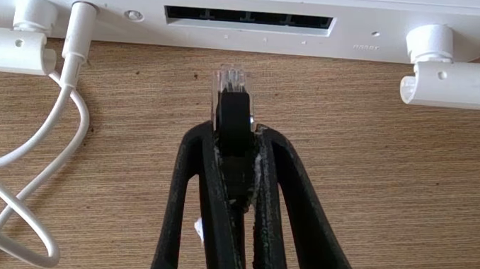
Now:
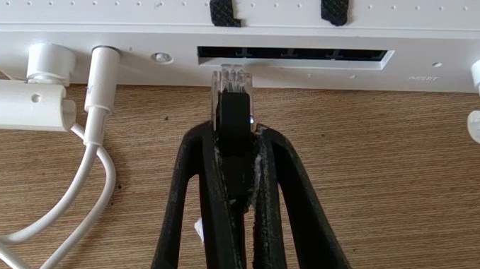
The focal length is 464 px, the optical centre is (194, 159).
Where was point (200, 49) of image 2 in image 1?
[167, 9]
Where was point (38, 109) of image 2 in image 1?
[21, 53]
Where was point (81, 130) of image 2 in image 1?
[58, 76]
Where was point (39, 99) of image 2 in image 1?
[22, 44]
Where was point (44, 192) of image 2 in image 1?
[25, 132]
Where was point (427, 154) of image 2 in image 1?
[367, 115]
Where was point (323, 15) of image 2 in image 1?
out of view
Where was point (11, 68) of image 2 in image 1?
out of view
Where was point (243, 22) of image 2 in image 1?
out of view
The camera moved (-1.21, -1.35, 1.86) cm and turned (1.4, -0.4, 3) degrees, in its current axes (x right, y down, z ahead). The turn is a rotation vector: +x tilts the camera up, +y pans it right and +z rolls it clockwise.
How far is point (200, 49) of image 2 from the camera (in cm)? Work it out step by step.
In image 1: (167, 9)
Lens distortion: small
Corrected for the turn = (167, 9) rotated by (-1.4, 0.4, -3) degrees = (163, 23)
Parallax in x = 163 - 200 = -37 px
Pixels from centre = 163 - 194 = -31 px
Depth = (focal length * move right - pixels from centre * move ahead) / parallax = (464 * (-1.21) - (-31) * 1.86) / (-37) = (-561.44 - (-57.66)) / (-37) = -503.78 / (-37) = 13.6 cm
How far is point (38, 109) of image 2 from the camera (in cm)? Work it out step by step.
In image 1: (21, 53)
Lens distortion: small
Corrected for the turn = (21, 53) rotated by (-1.4, 0.4, -3) degrees = (21, 74)
Parallax in y = 74 - 109 = -35 px
Pixels from centre = 74 - 159 = -85 px
Depth = (focal length * move down - pixels from centre * move ahead) / parallax = (464 * (-1.35) - (-85) * 1.86) / (-35) = (-626.4 - (-158.1)) / (-35) = -468.3 / (-35) = 13.4 cm
